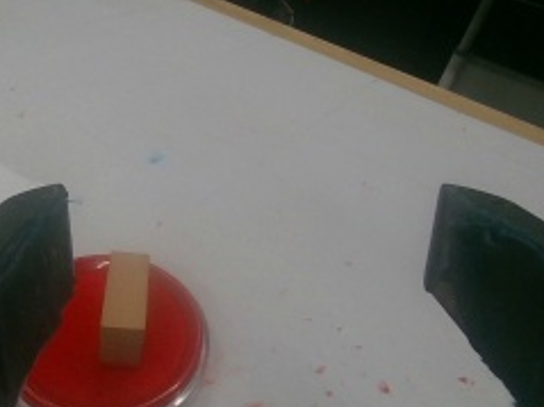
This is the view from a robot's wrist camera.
- Tell me how far into the scene the small wooden block sits, measured from the camera.
(A) 170 millimeters
(B) 290 millimeters
- A
- Teleop here, how wide is the small wooden block so I can set the jaws?
(A) 29 millimeters
(B) 15 millimeters
- B
- The length of the small wooden block is what?
(A) 40 millimeters
(B) 24 millimeters
- A
